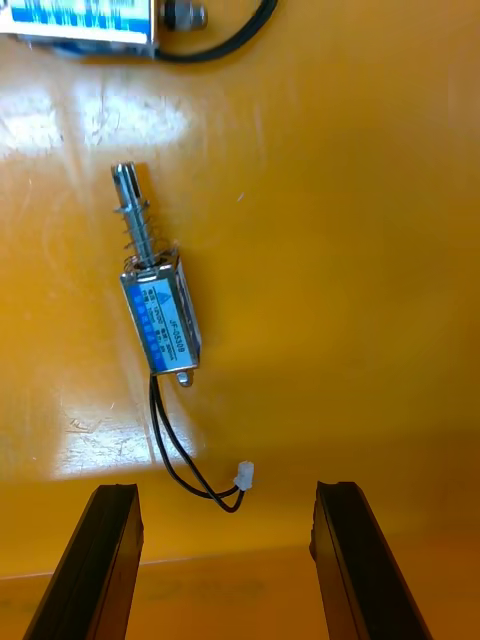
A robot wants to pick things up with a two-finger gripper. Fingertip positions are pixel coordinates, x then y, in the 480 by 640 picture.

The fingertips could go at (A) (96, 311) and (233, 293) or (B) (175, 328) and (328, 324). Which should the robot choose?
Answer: A

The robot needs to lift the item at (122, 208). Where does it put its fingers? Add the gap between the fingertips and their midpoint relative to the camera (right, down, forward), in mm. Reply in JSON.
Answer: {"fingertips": [[89, 282], [223, 258]], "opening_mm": 37, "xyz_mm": [-20, -11, 106]}

